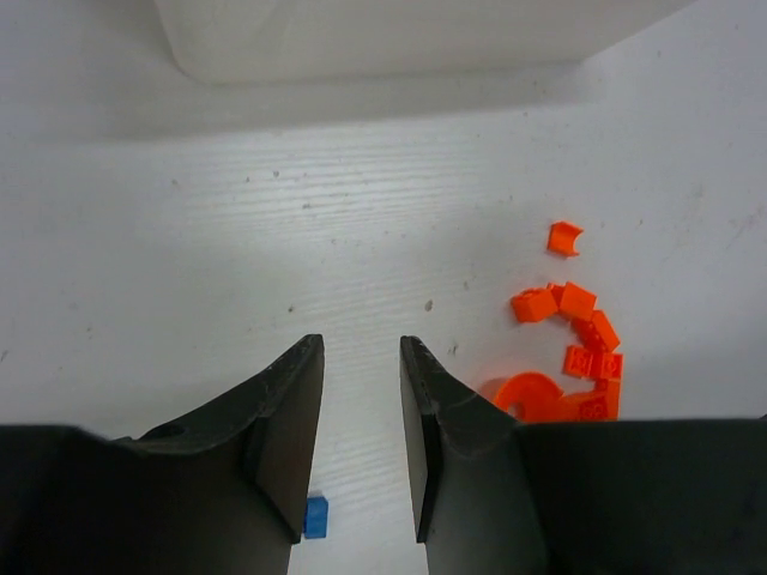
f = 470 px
The small orange brick at 533,306 is where the small blue brick at 315,518 has to end up. Which way does it move, left or right? Right.
Which is it in the photo: is the small blue brick at 315,518 up or down from the small orange brick at 533,306? Down.
Is a 20 centimetres forward movement of the gripper going to undershoot the small orange brick at 533,306 with the fingertips? No.
